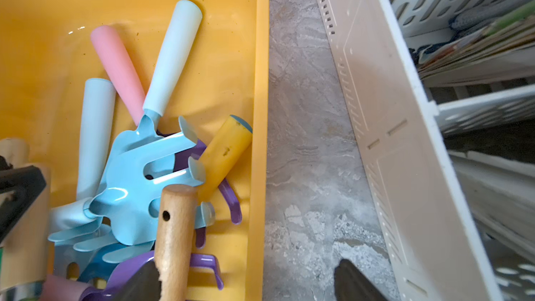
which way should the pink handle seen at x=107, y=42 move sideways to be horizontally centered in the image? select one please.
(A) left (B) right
B
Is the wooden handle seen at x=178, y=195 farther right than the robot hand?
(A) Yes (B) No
B
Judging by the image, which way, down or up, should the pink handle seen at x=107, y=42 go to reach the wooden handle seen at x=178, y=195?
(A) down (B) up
A
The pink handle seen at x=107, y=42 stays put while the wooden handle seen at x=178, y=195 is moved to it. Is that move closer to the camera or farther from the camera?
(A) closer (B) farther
B
